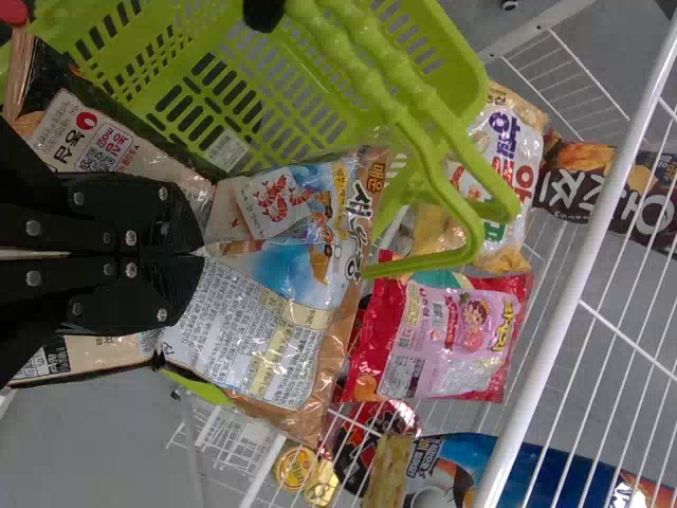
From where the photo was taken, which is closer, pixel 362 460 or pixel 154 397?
pixel 362 460

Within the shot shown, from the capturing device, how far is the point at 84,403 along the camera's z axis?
0.961 m

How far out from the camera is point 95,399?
38.16 inches

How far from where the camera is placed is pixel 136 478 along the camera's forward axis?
0.980 metres

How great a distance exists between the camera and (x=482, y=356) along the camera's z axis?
0.522 meters

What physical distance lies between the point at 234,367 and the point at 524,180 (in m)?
0.506

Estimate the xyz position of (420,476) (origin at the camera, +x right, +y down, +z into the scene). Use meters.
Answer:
(0.081, 0.238, 0.436)

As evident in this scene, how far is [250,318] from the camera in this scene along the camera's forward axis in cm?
18.2

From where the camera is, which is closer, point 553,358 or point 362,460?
point 553,358

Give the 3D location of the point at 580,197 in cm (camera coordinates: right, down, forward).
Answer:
(33.9, -7.8, 59.3)

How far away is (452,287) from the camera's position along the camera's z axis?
1.657ft

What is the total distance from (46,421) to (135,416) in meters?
0.184

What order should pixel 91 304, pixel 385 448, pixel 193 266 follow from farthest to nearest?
pixel 385 448 → pixel 193 266 → pixel 91 304

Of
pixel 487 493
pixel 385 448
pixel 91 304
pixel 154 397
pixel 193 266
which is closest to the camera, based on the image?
pixel 91 304

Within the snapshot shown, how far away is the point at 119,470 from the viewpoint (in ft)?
3.178

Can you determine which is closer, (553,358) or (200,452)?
(553,358)

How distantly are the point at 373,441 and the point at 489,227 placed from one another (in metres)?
0.320

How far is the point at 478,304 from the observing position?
0.514m

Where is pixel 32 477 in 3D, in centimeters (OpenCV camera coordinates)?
(-68.8, 50.2, 91.7)

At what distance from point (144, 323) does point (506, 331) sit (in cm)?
50.5

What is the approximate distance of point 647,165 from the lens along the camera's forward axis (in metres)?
0.544

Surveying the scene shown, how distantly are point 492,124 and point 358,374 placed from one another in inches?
14.57

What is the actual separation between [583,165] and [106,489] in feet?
3.867
